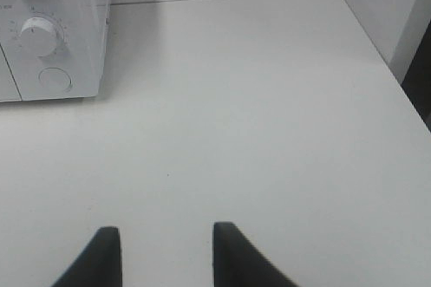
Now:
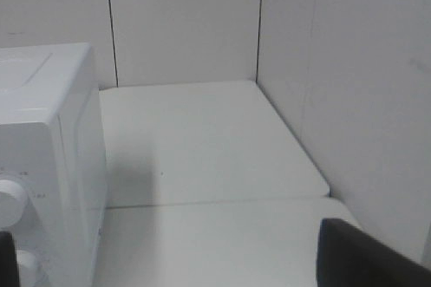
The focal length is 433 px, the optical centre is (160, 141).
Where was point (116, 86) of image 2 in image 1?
out of view
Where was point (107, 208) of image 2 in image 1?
[112, 4]
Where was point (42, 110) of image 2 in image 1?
out of view
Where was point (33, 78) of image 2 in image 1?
out of view
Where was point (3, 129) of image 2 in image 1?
out of view
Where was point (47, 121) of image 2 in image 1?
out of view
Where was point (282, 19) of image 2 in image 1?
out of view
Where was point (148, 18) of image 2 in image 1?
out of view
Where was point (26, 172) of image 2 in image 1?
out of view
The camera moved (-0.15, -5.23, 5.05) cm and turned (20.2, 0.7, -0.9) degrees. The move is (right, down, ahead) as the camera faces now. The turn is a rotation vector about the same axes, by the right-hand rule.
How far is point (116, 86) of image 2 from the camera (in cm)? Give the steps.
In image 1: out of view, so can't triangulate
Depth ≈ 86.1 cm
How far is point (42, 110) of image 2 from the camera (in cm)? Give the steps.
In image 1: out of view, so can't triangulate
Depth ≈ 29.8 cm
